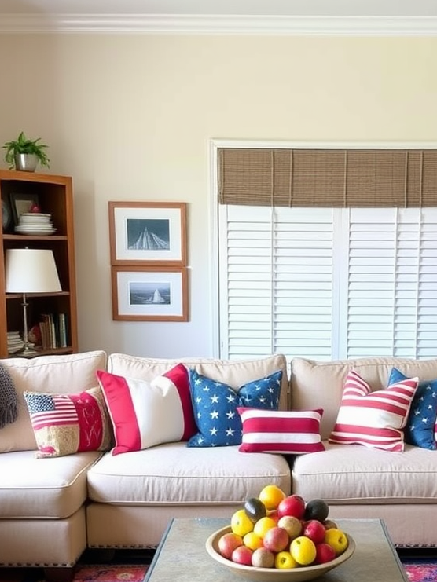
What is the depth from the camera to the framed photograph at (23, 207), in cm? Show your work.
Edges: (15, 192), (15, 228)
Physical size across the view: about 22.0 cm
Size in the image = 228 - 192 = 36 px
Focal length: about 840 px
Distance from the camera = focal length * physical size / size in the image = 840 * 22.0 / 36 = 513.3 cm
